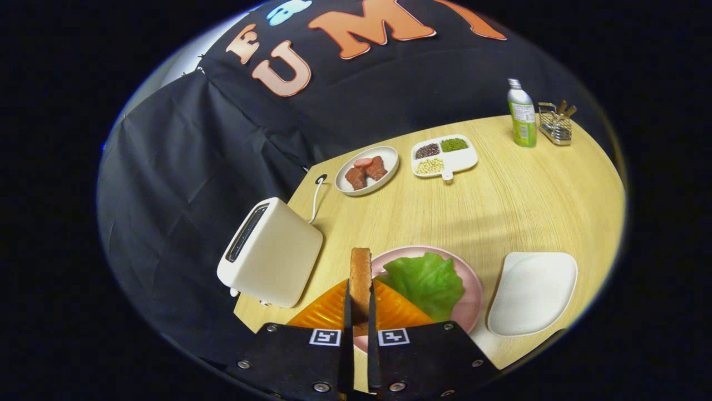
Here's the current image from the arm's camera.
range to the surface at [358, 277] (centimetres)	13.3
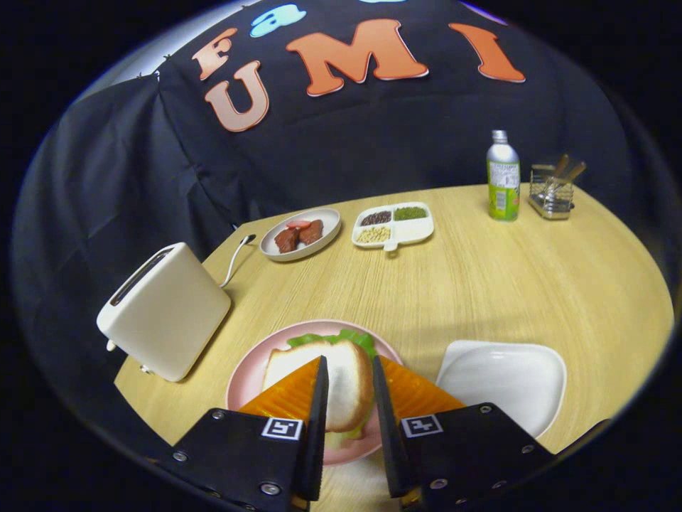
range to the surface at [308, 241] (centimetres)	49.8
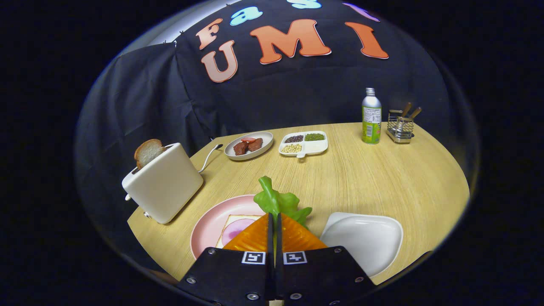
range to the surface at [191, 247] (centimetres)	16.5
